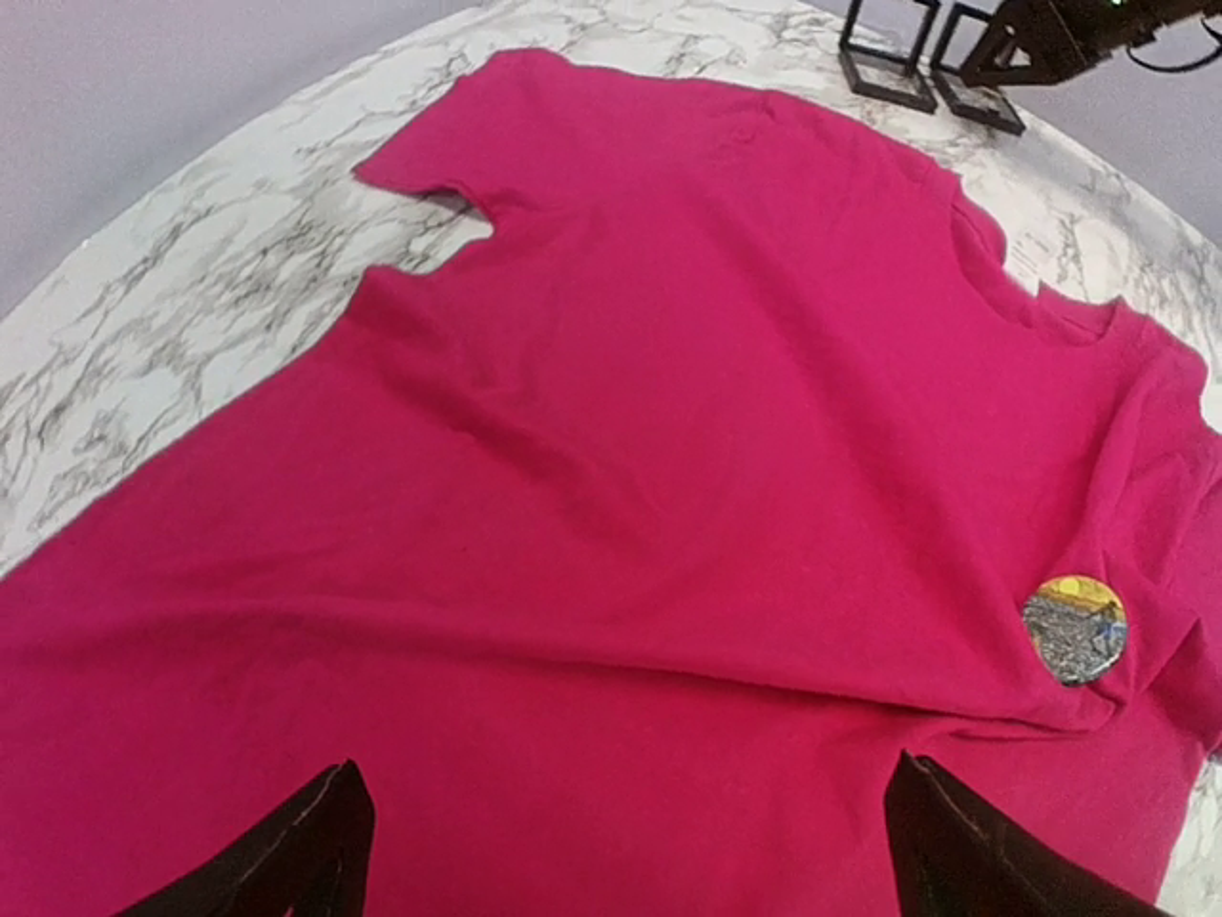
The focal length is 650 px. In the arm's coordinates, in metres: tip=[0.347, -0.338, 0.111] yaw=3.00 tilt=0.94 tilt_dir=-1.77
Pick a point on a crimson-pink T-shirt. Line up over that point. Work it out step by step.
Crimson-pink T-shirt: at (652, 516)
Spot straight below the gripper: (607, 804)
Gap right in the image ~ 0.016 m
Gap up in the image ~ 0.096 m
Image right, in the arm's axes = (cos(yaw), sin(yaw)) = (cos(3.00), sin(3.00)) = (-0.990, 0.141)
Image up, in the arm's axes = (-sin(yaw), cos(yaw)) = (-0.141, -0.990)
Move = gap right * image right + gap up * image up = 0.016 * (-0.990, 0.141) + 0.096 * (-0.141, -0.990) = (-0.029, -0.093) m
New position = tip + move = (0.347, -0.338) + (-0.029, -0.093) = (0.318, -0.431) m
Length of the move = sqrt((-0.029)**2 + (-0.093)**2) = 0.097 m
Lined up before moving (within 0.02 m)? 0.097 >= 0.02, so no
